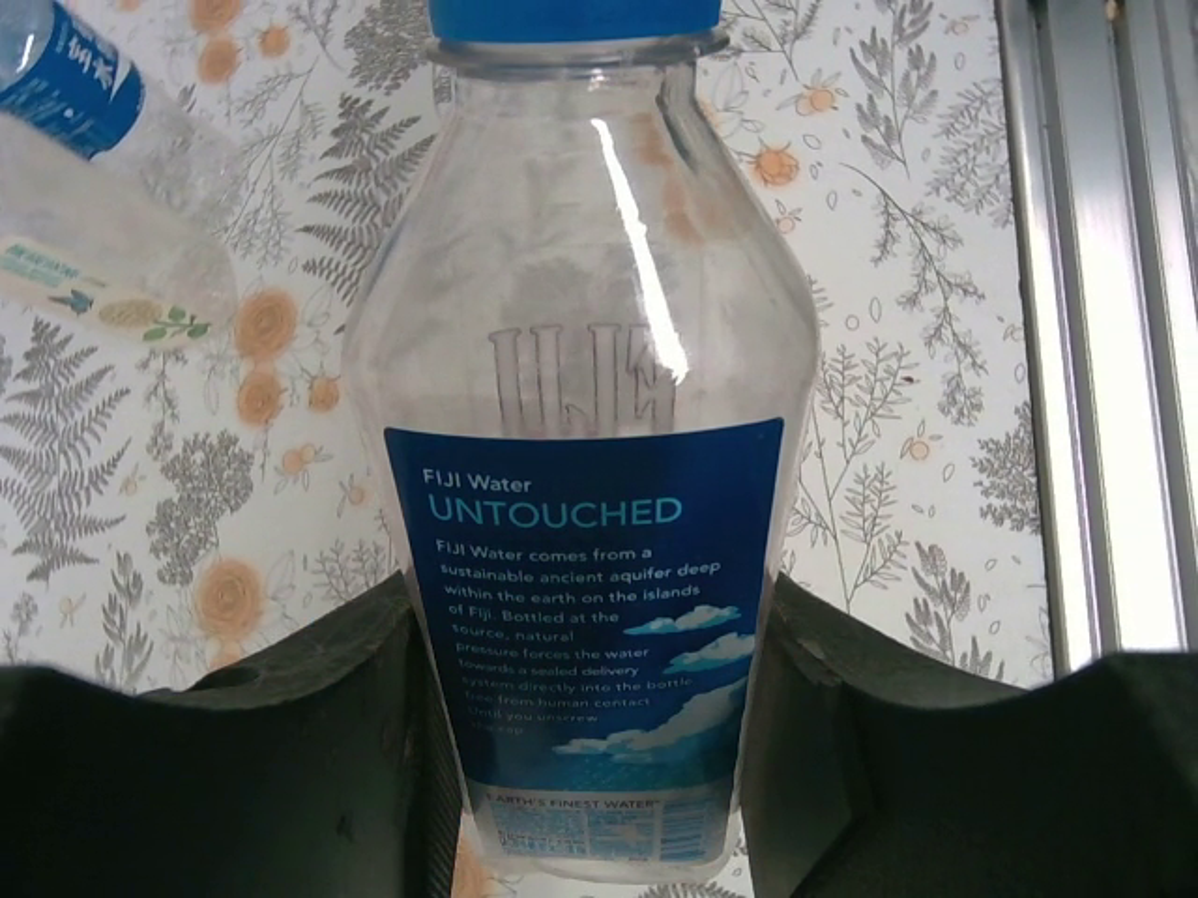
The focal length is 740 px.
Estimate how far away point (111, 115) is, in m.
0.338
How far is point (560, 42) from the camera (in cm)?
6.7
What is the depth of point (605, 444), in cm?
7.2
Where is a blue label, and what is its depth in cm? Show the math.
Position in the image: (81, 94)
Endpoints: (50, 135), (107, 43)
Span in pixels = √((107 − 50)² + (135 − 43)²) = 108 px
Actual span ≈ 5.1 cm
Distance = focal length × actual span ÷ span in pixels = 740 × 5.1 ÷ 108 = 34.9 cm
